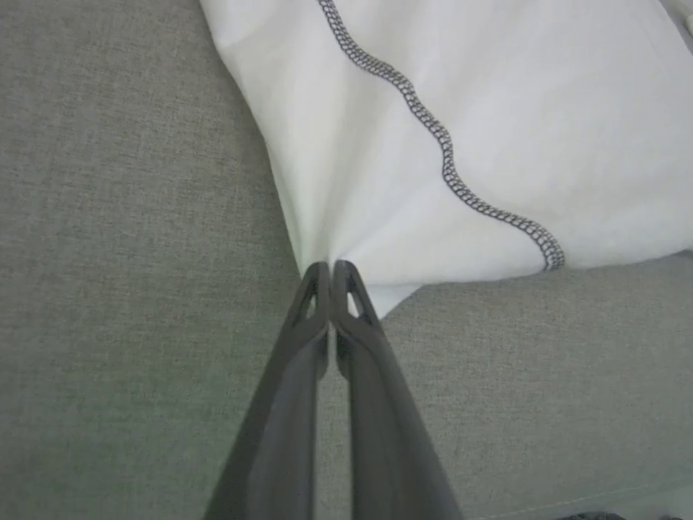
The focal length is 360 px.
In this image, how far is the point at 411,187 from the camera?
0.509 feet

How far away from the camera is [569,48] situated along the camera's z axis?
228 mm

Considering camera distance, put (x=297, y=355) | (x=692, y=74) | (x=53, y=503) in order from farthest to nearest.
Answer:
(x=692, y=74)
(x=53, y=503)
(x=297, y=355)

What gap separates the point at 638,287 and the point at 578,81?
12.9 cm

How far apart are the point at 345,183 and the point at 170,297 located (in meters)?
0.077

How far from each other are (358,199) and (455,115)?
7.9 cm

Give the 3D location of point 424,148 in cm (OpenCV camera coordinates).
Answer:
(3.5, -5.1, 16.3)

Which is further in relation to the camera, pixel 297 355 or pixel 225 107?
pixel 225 107

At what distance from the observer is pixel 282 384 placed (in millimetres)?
68

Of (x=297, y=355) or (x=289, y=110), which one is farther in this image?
(x=289, y=110)

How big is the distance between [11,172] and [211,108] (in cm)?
7.0

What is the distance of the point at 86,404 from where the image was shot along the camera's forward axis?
0.348 ft

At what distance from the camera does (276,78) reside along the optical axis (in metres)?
0.140

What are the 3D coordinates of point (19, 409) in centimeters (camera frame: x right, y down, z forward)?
(-10.0, 4.6, 9.9)

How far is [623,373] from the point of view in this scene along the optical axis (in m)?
0.195

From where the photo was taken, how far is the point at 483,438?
163 millimetres

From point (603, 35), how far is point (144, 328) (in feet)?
1.101

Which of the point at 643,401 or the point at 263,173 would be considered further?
the point at 643,401

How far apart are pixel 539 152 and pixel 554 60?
7.1cm

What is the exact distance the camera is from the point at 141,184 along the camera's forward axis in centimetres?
11.8

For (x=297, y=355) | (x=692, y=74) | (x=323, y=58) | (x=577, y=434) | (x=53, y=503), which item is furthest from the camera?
(x=692, y=74)

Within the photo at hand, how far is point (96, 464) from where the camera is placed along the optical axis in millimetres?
105

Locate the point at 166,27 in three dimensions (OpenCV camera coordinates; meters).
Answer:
(-0.070, -0.092, 0.129)
